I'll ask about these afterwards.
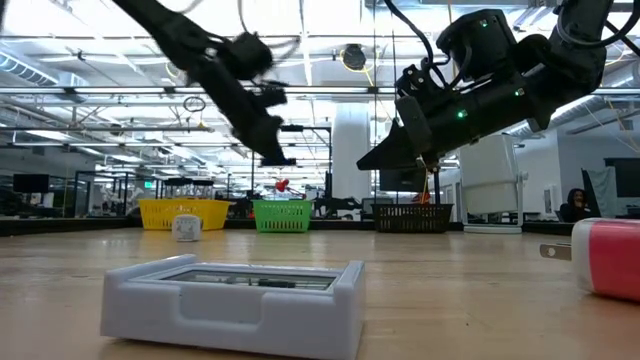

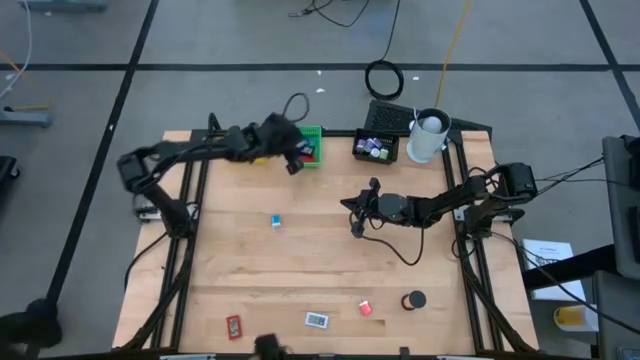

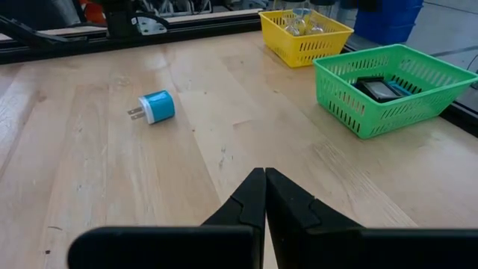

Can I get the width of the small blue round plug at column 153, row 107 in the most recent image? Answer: About 36mm, judging by the image.
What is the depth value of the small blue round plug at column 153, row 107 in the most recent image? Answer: The depth is 282mm.
